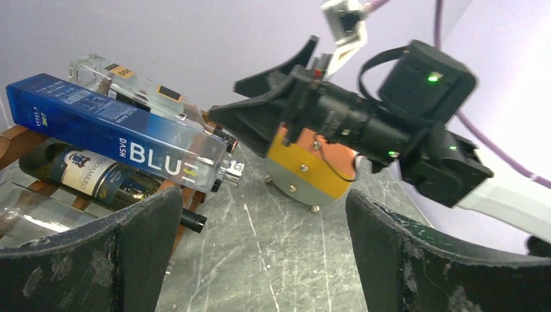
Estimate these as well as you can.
(1) In the direction the gripper is pointing, how far off is the wine rack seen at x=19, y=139?
[A] 16.2 centimeters [B] 24.0 centimeters
Solution: A
(2) Relative to the hand, does the wine rack fall on the left or right?
[A] right [B] left
Solution: B
